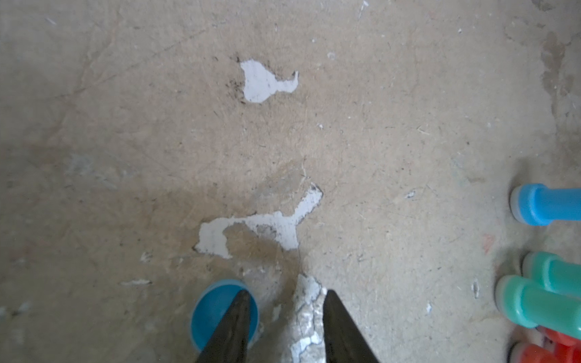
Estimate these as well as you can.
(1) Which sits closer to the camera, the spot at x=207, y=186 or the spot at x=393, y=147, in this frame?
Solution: The spot at x=207, y=186.
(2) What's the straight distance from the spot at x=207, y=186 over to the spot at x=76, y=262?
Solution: About 5.3 cm.
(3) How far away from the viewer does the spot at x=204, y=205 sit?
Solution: About 10.0 cm.
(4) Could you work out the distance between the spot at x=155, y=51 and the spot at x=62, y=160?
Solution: About 5.6 cm.
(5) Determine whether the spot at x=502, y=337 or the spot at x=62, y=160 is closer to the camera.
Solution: The spot at x=62, y=160.
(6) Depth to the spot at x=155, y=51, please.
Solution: About 9.9 cm.
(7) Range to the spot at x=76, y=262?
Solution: About 8.4 cm.
